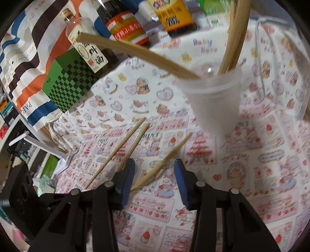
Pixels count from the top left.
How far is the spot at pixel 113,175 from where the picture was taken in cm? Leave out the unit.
22.3

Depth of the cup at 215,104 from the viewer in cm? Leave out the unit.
12.7

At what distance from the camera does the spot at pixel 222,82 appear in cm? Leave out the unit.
10.2

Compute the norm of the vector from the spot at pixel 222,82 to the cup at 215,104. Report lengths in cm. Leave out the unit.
3.1

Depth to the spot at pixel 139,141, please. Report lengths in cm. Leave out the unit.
25.6

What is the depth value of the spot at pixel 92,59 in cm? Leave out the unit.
22.0

